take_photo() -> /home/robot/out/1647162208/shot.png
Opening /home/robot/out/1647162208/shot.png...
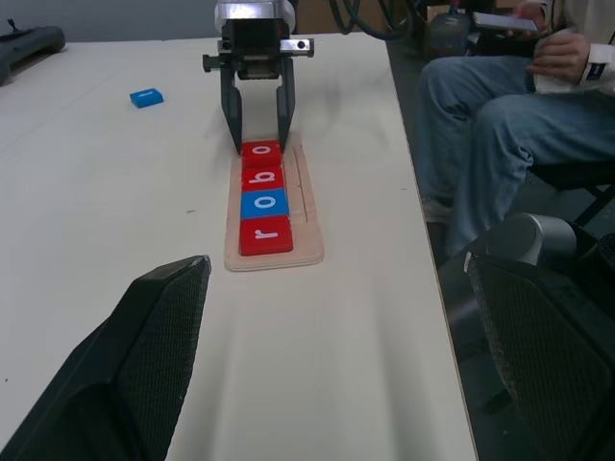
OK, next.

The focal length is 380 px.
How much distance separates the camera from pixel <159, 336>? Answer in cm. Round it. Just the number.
7
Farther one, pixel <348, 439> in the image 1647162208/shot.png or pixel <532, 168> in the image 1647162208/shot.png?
pixel <532, 168> in the image 1647162208/shot.png
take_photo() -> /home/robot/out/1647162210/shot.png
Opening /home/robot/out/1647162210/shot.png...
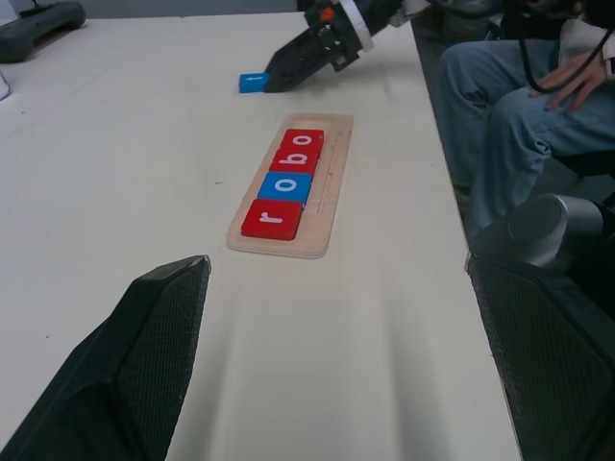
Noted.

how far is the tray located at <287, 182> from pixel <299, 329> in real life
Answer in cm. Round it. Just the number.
11
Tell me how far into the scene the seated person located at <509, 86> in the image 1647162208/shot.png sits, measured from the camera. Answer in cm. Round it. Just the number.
95
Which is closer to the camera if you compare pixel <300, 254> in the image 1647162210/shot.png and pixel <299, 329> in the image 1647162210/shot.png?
pixel <299, 329> in the image 1647162210/shot.png
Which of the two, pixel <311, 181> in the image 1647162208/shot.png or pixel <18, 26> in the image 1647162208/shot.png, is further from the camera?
pixel <18, 26> in the image 1647162208/shot.png
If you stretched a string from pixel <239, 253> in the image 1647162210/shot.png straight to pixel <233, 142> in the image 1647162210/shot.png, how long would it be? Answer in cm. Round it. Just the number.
13
